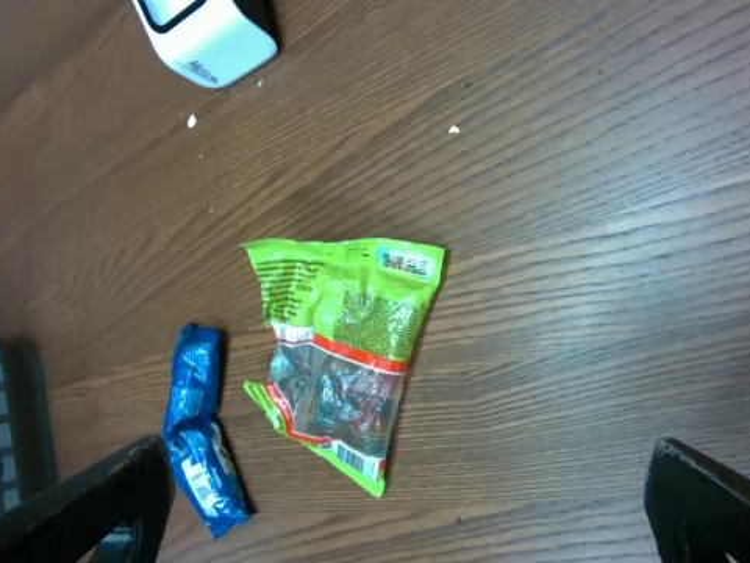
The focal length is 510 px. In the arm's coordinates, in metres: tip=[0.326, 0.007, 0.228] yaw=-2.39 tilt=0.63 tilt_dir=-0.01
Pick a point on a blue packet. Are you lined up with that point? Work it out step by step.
Blue packet: at (194, 438)
Where the gripper would land if it went straight down: (593, 333)
Offset right in the picture ≈ -0.327 m
Offset up in the picture ≈ -0.110 m
Picture right, in the arm's axes = (cos(yaw), sin(yaw)) = (cos(-2.39), sin(-2.39)) = (-0.731, -0.683)
Picture up, in the arm's axes = (-sin(yaw), cos(yaw)) = (0.683, -0.731)
Move = offset right · picture right + offset up · picture up = -0.327 · (-0.731, -0.683) + (-0.110) · (0.683, -0.731) = (0.164, 0.304) m
Goal = tip + move = (0.326, 0.007) + (0.164, 0.304) = (0.490, 0.311) m
Distance to move = √(0.164² + 0.304²) = 0.345 m
Lined up (within 0.02 m)? 0.345 ≥ 0.02, so no
